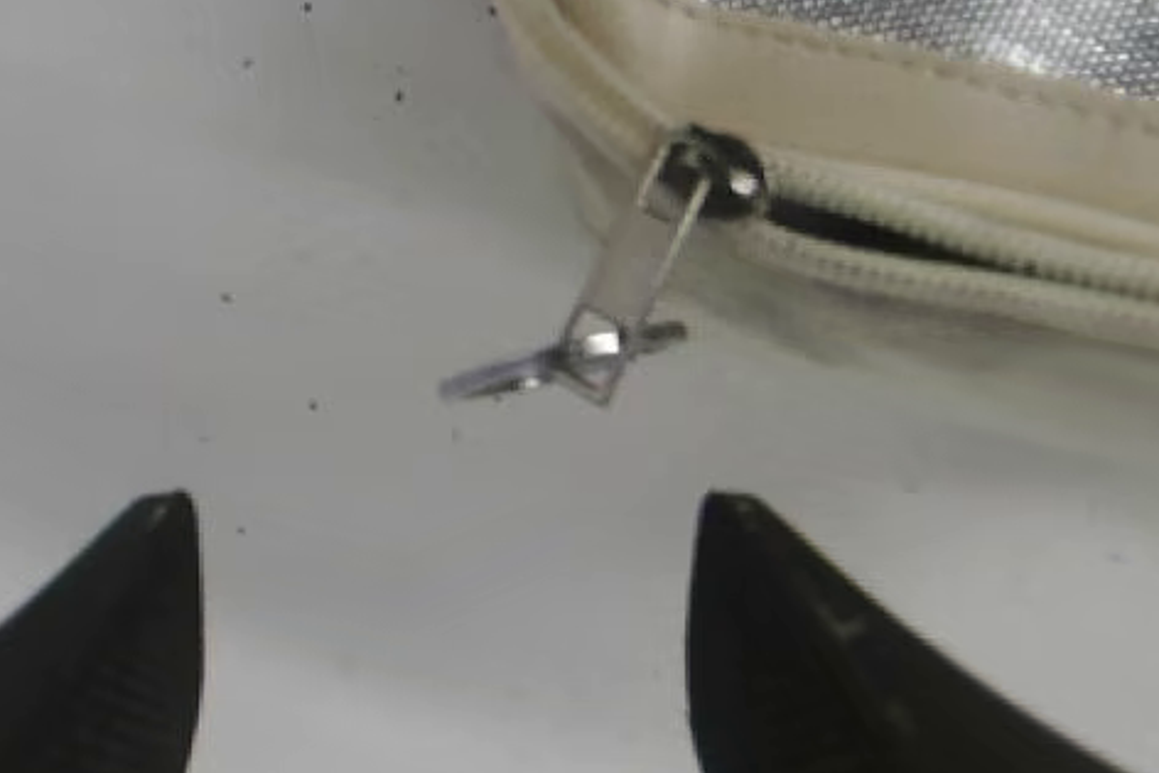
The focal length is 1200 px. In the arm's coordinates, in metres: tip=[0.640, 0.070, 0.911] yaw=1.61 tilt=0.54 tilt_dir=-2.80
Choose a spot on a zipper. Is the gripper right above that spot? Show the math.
Zipper: at (814, 222)
Spot straight below the gripper: (545, 497)
Offset right in the picture ≈ 0.039 m
Offset up in the picture ≈ 0.038 m
Picture right, in the arm's axes = (cos(yaw), sin(yaw)) = (cos(1.61), sin(1.61)) = (-0.039, 0.999)
Picture up, in the arm's axes = (-sin(yaw), cos(yaw)) = (-0.999, -0.039)
Move = offset right × picture right + offset up × picture up = 0.039 × (-0.039, 0.999) + 0.038 × (-0.999, -0.039) = (-0.039, 0.037) m
Goal = tip + move = (0.640, 0.070) + (-0.039, 0.037) = (0.601, 0.107) m
Length of the move = √((-0.039)² + 0.037²) = 0.054 m
Lined up (within 0.02 m)? 0.054 ≥ 0.02, so no
